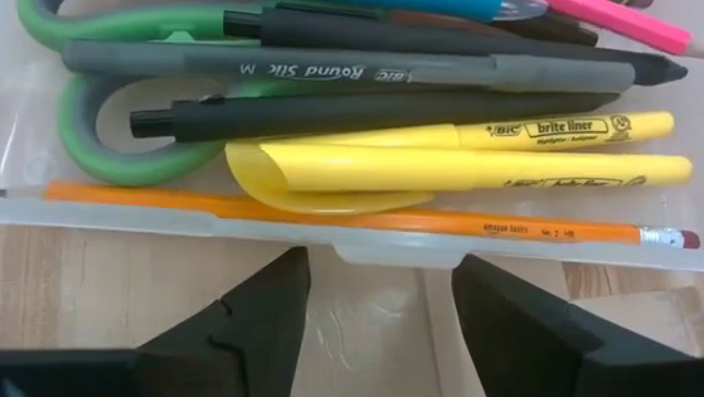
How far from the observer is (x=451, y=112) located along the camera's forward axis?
11.3 centimetres

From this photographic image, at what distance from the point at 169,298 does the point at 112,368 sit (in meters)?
0.092

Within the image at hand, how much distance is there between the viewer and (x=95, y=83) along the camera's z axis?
10.6 cm

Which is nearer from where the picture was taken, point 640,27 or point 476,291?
point 476,291

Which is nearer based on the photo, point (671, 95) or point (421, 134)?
point (421, 134)

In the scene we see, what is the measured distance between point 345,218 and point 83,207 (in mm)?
73

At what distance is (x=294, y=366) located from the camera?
9.1 centimetres

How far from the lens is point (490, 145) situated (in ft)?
0.379

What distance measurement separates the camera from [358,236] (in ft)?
0.379

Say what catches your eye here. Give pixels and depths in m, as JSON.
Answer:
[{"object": "school supplies", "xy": [353, 86], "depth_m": 0.106}]

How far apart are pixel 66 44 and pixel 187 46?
0.097 feet

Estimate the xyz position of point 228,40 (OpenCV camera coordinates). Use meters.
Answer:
(-0.033, -0.042, 0.109)

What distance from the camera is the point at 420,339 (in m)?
0.124

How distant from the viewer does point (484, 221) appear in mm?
119

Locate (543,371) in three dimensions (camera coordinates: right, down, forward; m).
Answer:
(0.031, 0.028, 0.067)

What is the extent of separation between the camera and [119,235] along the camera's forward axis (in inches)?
4.77

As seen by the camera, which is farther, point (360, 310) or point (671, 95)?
point (671, 95)

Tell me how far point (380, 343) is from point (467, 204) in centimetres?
5.1
